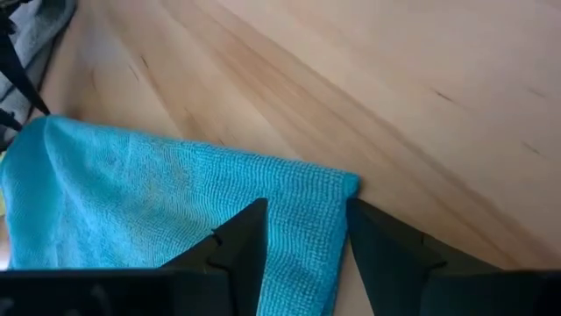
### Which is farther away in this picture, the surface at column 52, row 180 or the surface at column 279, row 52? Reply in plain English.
It would be the surface at column 52, row 180.

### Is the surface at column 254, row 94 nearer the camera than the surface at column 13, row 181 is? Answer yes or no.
Yes

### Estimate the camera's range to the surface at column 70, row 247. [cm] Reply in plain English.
Maybe 20.5 centimeters.

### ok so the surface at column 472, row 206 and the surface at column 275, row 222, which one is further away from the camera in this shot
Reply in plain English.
That's the surface at column 275, row 222.

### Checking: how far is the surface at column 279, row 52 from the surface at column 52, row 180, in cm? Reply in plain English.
I get 22.3 centimeters.

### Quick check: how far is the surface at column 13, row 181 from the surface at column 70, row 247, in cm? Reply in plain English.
I get 8.3 centimeters.

